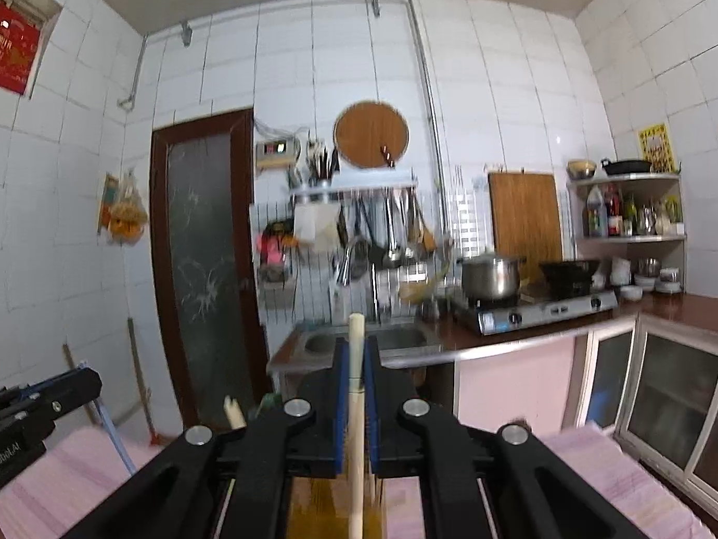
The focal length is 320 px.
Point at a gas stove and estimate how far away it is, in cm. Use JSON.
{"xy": [533, 309], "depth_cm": 105.5}
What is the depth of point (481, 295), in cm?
117.1
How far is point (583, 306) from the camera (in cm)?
105.1
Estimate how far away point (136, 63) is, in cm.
148.2
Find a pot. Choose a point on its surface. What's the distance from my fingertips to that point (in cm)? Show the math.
Where the fingertips would meet: pixel (356, 350), depth ≈ 12.9 cm
Pot: pixel (489, 275), depth ≈ 114.6 cm
Ahead = object depth − fingertip depth = 114.6 − 12.9 = 101.7 cm
Right of the fingertips ≈ 51.6 cm
Down from the fingertips ≈ 1.7 cm
Straight-line distance = √(ahead² + right² + down²) = √(101.7² + 51.6² + 1.7²) = 114.1 cm
